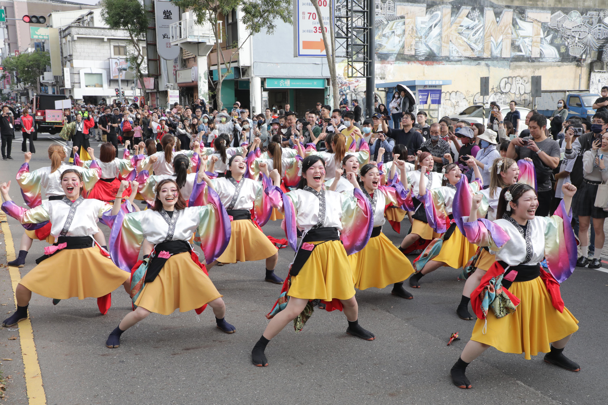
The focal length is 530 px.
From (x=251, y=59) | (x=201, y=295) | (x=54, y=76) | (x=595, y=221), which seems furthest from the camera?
(x=54, y=76)

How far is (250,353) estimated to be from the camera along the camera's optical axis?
4266 millimetres

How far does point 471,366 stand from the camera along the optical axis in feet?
13.3

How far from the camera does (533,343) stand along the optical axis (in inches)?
142

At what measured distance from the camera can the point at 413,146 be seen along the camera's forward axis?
930 cm

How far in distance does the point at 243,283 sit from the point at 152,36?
39355 millimetres

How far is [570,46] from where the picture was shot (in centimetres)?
3147

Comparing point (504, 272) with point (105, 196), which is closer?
point (504, 272)

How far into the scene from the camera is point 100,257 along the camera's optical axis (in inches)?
187

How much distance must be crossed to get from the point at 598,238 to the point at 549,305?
358 centimetres

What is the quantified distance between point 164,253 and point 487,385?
8.57 ft

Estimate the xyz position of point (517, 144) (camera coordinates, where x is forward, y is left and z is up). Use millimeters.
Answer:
(6660, -2677, 730)

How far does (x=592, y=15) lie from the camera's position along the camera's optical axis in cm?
3181

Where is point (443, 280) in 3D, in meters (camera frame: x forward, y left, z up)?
(6.24, -1.64, -0.92)

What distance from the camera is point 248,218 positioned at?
584 centimetres

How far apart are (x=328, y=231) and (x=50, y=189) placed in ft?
13.7

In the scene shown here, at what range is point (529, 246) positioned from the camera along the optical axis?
142 inches

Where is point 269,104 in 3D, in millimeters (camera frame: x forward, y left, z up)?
(29984, 1973, 5565)

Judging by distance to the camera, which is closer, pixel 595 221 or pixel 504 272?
pixel 504 272

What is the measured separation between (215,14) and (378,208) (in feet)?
57.6

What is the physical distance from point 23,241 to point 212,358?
12.7 feet

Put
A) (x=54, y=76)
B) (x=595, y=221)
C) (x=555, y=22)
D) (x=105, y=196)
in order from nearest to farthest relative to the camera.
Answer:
(x=595, y=221), (x=105, y=196), (x=555, y=22), (x=54, y=76)

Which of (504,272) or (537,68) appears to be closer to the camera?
(504,272)
